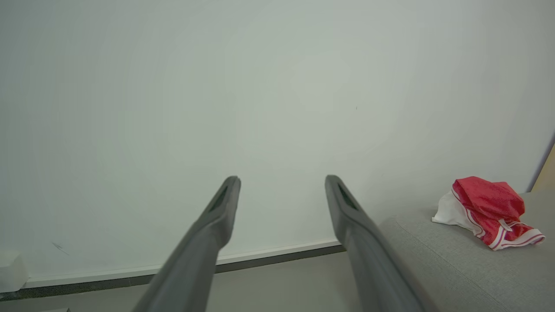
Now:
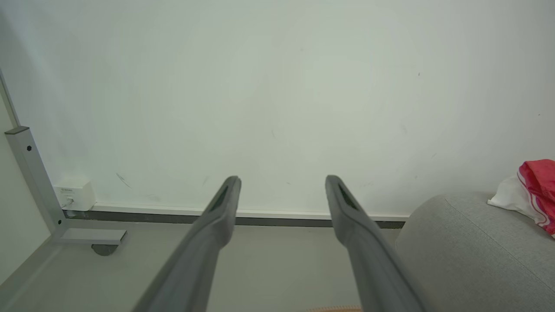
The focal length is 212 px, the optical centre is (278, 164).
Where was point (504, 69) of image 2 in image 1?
[425, 97]
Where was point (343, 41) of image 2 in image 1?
[284, 85]
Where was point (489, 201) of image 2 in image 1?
[433, 218]
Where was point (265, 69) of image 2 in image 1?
[211, 116]
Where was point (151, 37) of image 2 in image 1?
[83, 93]
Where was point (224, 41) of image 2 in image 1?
[165, 93]
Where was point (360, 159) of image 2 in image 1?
[316, 190]
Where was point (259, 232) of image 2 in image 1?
[225, 279]
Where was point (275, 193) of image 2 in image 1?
[238, 235]
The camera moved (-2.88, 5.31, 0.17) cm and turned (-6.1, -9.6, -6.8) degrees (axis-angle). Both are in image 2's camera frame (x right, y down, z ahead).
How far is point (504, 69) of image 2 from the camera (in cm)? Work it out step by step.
Same point in image 1: (425, 97)
Lens distortion: too large to triangulate
Estimated depth ≈ 63.1 cm
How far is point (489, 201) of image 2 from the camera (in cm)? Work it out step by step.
Same point in image 1: (433, 218)
Lens distortion: too large to triangulate
Estimated depth ≈ 49.3 cm
